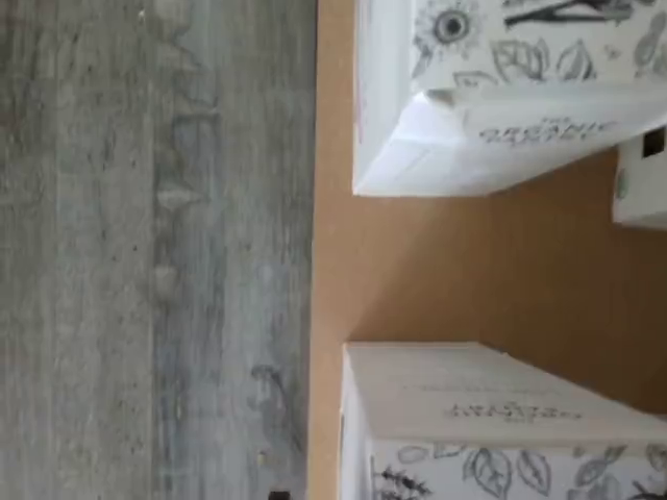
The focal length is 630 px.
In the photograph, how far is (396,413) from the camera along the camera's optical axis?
143 mm

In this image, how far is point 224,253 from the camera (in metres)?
0.369

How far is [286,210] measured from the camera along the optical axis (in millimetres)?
372

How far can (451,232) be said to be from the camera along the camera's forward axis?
0.304 m

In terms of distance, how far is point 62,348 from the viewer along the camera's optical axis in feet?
1.186

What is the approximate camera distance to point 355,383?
18.2 cm

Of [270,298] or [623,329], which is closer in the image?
[623,329]

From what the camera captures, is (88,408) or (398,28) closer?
(398,28)

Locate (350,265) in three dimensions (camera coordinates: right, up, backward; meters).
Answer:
(0.004, -0.002, -0.303)

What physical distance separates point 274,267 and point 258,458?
0.113 m

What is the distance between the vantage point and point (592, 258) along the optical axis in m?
0.304

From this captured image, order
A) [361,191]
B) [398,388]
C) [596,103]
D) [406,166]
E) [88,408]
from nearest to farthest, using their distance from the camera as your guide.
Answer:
[596,103], [398,388], [406,166], [361,191], [88,408]

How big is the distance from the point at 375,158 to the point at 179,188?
0.639ft

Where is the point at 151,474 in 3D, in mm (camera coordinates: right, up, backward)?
(-110, -123, -365)

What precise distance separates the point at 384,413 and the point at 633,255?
21.1 centimetres

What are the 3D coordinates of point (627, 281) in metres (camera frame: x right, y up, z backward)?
(0.138, -0.010, -0.305)

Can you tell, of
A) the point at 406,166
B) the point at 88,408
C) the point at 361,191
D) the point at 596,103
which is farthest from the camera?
the point at 88,408

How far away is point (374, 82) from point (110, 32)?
23.9cm

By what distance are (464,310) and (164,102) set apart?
0.210 m

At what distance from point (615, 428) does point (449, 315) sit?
0.174 m

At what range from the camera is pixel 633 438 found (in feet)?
0.403

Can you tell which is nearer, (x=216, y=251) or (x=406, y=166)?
(x=406, y=166)

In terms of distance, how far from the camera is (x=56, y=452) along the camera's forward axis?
361 mm
